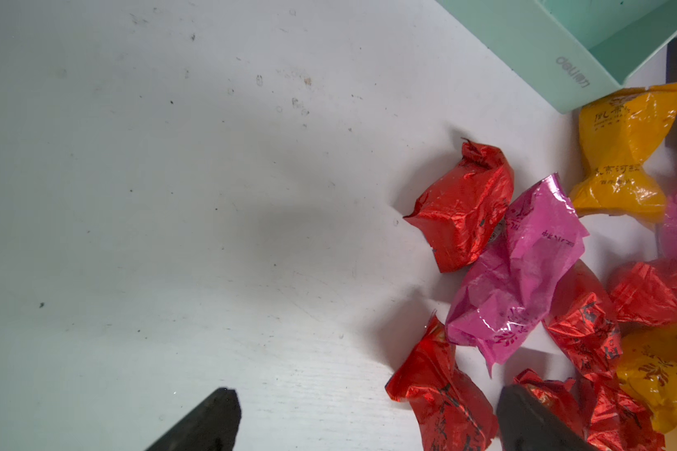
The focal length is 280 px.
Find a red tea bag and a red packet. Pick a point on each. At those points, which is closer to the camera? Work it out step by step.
Red tea bag: at (652, 293), depth ≈ 21.2 cm
Red packet: at (458, 423), depth ≈ 15.2 cm
Depths: 15.2 < 21.2
Answer: red packet
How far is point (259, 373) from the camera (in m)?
0.159
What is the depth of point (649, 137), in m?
0.201
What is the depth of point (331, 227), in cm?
17.1
